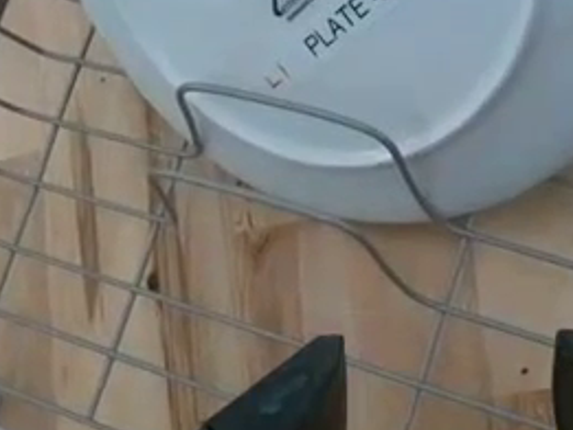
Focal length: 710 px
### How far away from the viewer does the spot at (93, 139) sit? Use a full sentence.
The distance between the lens and the spot at (93, 139) is 12.9 inches.

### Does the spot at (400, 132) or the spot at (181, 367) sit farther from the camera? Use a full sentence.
Measured from the camera, the farther of the spot at (400, 132) and the spot at (181, 367) is the spot at (181, 367).

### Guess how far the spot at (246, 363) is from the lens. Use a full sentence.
Seen from the camera, the spot at (246, 363) lies at a depth of 11.0 inches.

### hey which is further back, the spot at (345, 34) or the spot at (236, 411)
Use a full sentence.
In this photo, of the spot at (345, 34) and the spot at (236, 411), the more distant one is the spot at (345, 34).

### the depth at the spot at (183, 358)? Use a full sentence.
The spot at (183, 358) lies at roughly 11.4 inches from the camera.

